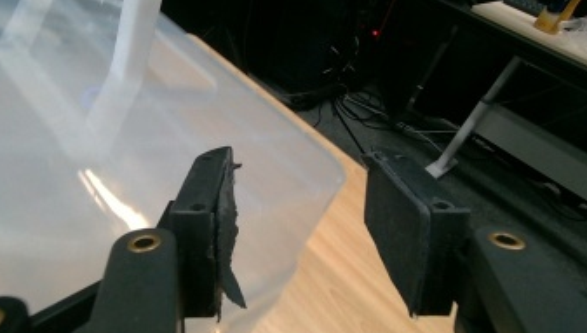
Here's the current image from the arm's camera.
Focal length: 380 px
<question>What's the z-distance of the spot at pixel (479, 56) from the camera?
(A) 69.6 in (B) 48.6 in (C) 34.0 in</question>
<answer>(A) 69.6 in</answer>
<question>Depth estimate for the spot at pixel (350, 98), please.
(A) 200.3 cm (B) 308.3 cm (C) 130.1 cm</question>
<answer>(A) 200.3 cm</answer>
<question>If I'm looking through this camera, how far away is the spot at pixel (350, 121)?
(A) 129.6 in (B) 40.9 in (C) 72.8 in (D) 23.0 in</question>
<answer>(C) 72.8 in</answer>
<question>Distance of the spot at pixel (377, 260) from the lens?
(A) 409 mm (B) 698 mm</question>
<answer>(A) 409 mm</answer>
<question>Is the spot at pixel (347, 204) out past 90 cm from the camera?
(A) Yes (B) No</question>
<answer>(B) No</answer>
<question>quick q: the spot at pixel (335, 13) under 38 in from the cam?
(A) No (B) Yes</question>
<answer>(A) No</answer>
